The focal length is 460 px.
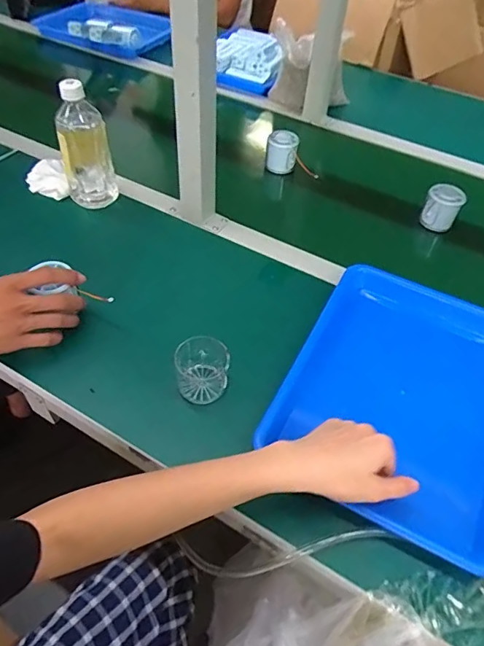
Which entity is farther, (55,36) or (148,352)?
(55,36)

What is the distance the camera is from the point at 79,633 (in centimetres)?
56.6

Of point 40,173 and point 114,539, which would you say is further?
point 40,173

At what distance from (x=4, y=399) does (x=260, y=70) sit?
100.7 cm

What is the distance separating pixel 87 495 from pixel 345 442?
0.762 ft

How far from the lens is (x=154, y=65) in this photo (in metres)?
1.187

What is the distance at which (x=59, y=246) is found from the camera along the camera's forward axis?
0.701 m

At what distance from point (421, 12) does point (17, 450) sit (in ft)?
5.016

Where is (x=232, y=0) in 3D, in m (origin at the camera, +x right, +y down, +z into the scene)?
(-0.029, -0.958, 1.370)

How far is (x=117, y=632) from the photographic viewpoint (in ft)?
1.916

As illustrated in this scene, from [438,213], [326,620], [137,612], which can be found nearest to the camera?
[326,620]

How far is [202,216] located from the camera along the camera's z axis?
0.727 metres

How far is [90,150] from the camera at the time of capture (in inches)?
27.19

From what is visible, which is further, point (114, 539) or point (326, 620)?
point (326, 620)

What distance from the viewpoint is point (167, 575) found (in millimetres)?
667

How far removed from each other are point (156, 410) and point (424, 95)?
3.458ft

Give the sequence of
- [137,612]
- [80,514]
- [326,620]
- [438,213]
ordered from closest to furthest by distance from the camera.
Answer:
[80,514] < [326,620] < [137,612] < [438,213]

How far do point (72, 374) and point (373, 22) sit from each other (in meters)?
1.134

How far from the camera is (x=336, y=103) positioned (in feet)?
3.364

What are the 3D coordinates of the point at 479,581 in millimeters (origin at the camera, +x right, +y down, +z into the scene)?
(218, 237, 424)

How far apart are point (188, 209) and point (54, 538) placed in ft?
1.666

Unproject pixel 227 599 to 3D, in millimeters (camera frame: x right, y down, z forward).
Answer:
(-25, 465, 776)

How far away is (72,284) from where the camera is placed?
0.558 metres
